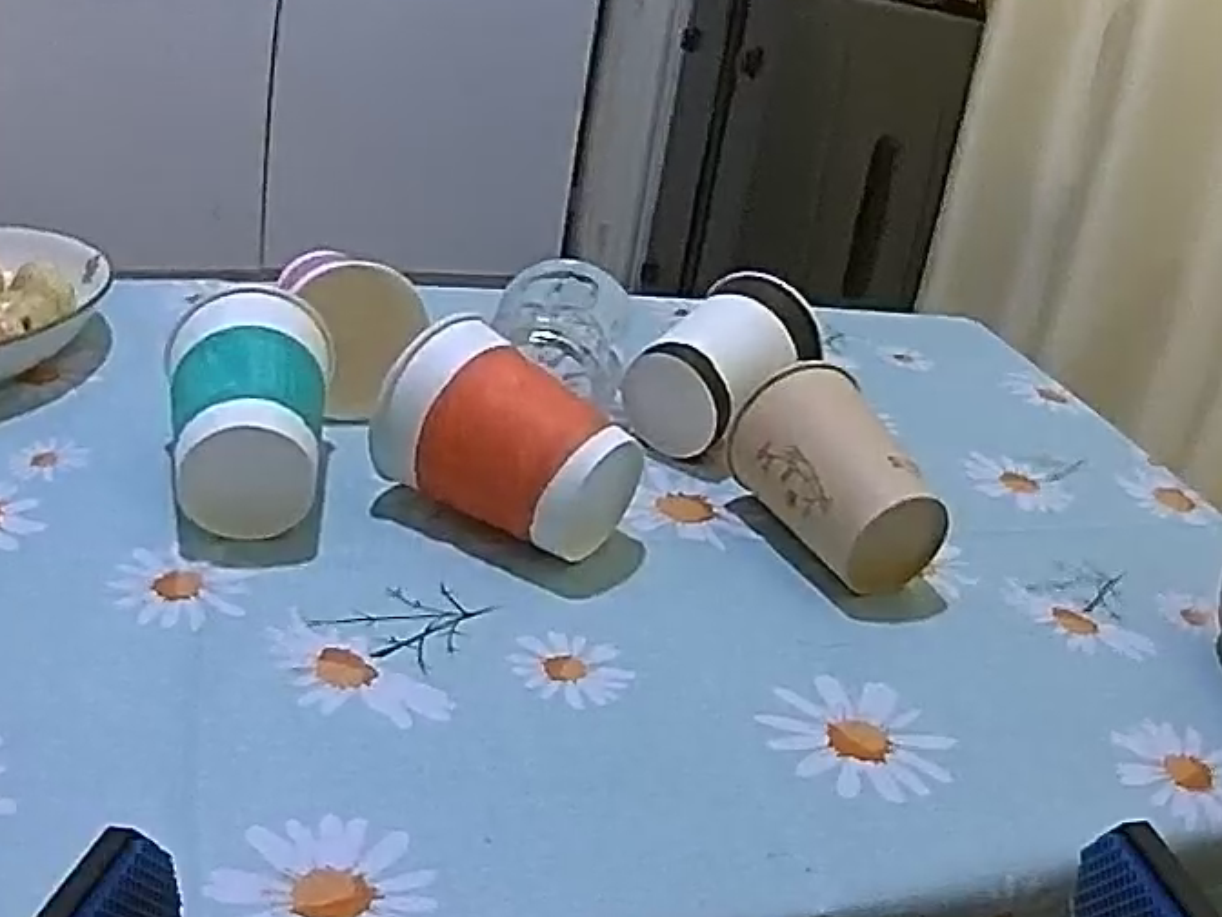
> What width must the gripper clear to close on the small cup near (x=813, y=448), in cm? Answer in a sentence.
The small cup near (x=813, y=448) has a width of 5.6 cm.
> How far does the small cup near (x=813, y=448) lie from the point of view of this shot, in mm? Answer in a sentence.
Along the camera's viewing axis, the small cup near (x=813, y=448) is 458 mm out.
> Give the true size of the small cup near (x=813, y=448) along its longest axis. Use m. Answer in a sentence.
The real-world length of the small cup near (x=813, y=448) comes to approximately 0.104 m.
